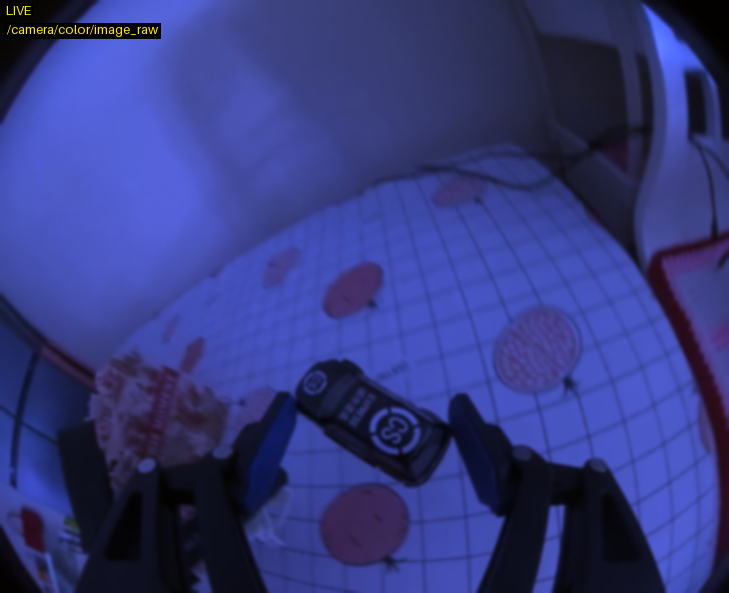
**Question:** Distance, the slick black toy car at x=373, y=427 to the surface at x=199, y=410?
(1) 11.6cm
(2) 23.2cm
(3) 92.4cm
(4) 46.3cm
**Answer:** 2

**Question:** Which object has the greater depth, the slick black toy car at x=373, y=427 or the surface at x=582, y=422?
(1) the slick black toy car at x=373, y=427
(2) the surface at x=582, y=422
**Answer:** 2

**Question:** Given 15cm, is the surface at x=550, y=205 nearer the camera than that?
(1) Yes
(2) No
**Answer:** 2

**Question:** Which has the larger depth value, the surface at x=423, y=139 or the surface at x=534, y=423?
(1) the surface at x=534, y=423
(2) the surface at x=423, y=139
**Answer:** 2

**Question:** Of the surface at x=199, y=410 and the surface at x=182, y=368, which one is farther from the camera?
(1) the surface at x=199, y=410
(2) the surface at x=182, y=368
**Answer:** 2

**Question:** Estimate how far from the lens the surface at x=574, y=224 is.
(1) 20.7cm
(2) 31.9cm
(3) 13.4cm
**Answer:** 1

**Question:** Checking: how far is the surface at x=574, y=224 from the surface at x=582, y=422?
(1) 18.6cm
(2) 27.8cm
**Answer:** 1

